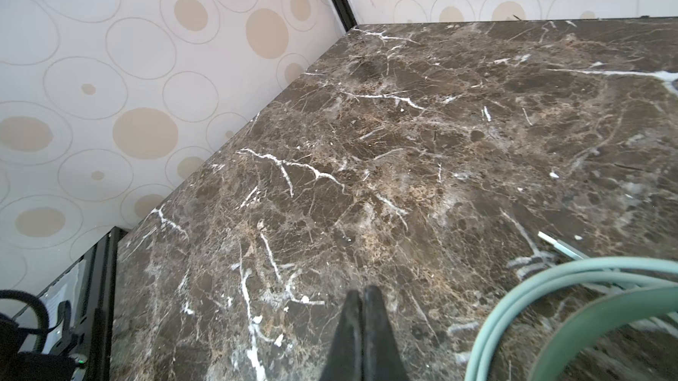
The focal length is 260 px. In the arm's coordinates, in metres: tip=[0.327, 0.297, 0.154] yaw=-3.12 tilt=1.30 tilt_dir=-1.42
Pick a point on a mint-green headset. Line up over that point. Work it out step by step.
Mint-green headset: at (592, 318)
Spot straight below the gripper: (441, 367)
Gap right in the picture ~ 0.091 m
Gap up in the picture ~ 0.008 m
Picture right, in the arm's axes = (cos(yaw), sin(yaw)) = (cos(-3.12), sin(-3.12)) = (-1.000, -0.022)
Picture up, in the arm's axes = (-sin(yaw), cos(yaw)) = (0.022, -1.000)
Move = gap right * picture right + gap up * picture up = 0.091 * (-1.000, -0.022) + 0.008 * (0.022, -1.000) = (-0.091, -0.010) m
Goal = tip + move = (0.327, 0.297) + (-0.091, -0.010) = (0.236, 0.287) m
Length of the move = sqrt((-0.091)**2 + (-0.010)**2) = 0.092 m
Lined up before moving (within 0.02 m)? 0.092 >= 0.02, so no
